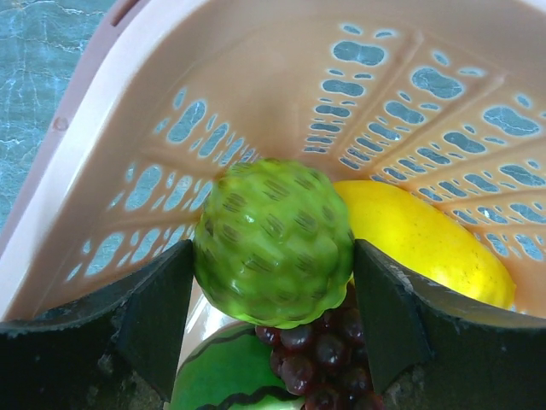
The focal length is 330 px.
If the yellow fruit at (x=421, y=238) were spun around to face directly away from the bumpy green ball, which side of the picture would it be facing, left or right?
right
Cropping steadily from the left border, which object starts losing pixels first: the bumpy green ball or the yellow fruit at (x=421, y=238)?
the bumpy green ball
